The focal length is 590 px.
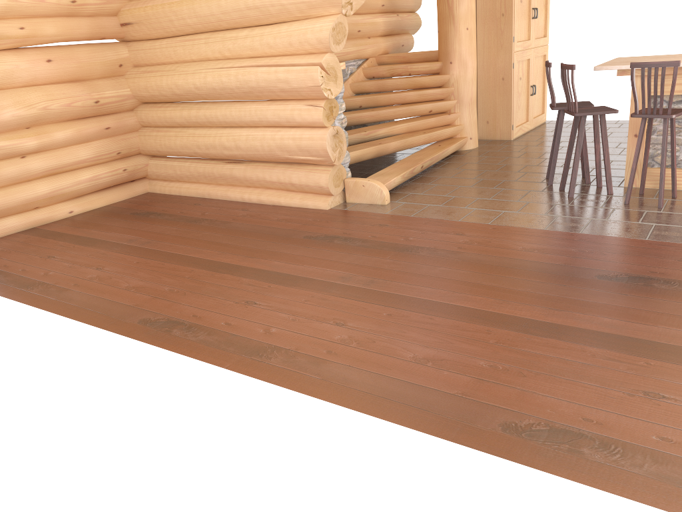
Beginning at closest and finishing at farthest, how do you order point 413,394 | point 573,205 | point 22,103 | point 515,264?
point 413,394, point 515,264, point 573,205, point 22,103

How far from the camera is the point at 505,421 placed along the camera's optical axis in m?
2.79

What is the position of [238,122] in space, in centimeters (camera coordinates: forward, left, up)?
(690, 120, 156)

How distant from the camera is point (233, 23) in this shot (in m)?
6.60

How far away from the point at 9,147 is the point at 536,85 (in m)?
8.06

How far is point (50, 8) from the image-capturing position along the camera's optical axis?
6735 millimetres

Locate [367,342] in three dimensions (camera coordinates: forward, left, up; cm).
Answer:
(363, -17, -53)

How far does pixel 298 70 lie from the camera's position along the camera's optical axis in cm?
611

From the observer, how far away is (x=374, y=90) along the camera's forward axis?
347 inches

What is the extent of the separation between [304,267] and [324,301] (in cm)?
73

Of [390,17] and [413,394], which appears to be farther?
[390,17]

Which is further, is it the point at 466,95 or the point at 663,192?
the point at 466,95

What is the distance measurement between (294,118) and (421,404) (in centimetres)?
418

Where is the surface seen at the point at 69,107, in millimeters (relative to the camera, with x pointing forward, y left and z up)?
(7024, 3228, 1770)

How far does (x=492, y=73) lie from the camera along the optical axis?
30.1ft

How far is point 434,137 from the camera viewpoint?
27.3 feet

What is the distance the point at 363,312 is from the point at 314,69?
3046 millimetres

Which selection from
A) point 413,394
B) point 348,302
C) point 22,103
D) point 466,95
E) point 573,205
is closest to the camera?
point 413,394

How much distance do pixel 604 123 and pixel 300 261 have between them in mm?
3386

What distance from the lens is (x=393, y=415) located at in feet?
9.56

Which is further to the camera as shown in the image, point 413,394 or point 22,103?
point 22,103

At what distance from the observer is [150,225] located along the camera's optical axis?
21.5 ft

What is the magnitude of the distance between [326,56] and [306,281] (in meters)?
2.66
